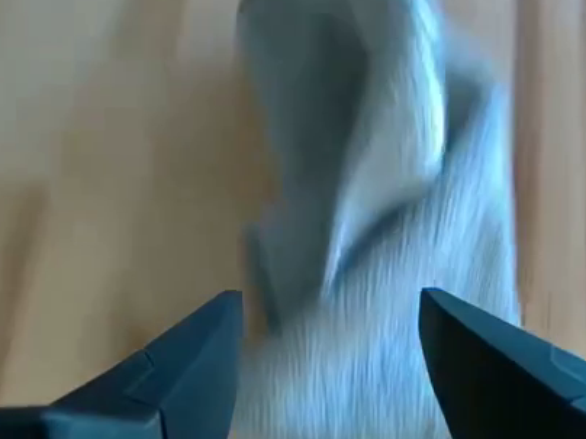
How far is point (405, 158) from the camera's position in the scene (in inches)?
6.18

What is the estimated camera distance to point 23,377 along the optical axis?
183 mm

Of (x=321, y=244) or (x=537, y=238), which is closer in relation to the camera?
(x=321, y=244)

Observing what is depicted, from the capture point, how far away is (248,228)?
0.693ft

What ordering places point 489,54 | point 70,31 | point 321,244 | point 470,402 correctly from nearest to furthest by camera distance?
point 470,402 → point 321,244 → point 70,31 → point 489,54

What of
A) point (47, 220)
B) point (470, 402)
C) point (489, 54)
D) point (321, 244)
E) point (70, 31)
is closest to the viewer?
point (470, 402)

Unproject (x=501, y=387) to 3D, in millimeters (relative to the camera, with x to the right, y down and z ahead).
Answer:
(32, 26, 72)

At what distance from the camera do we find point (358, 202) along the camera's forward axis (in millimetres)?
166

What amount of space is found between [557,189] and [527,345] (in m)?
0.20

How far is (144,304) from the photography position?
0.20 metres

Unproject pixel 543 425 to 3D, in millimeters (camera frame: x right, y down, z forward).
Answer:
(34, 28, 62)

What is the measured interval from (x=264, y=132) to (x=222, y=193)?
36mm

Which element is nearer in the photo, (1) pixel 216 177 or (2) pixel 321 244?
(2) pixel 321 244

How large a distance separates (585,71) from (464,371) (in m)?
0.25

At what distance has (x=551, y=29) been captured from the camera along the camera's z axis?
268mm

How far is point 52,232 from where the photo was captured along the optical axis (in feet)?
0.65

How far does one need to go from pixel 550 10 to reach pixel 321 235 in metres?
0.21

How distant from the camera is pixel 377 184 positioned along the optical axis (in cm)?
16.3

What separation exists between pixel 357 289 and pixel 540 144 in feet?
0.47

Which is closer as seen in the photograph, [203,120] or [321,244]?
[321,244]

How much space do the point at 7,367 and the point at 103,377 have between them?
15.0 cm

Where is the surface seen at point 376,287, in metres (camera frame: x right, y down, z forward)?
(0.032, 0.026, 0.178)

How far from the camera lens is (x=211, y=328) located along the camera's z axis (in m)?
0.08
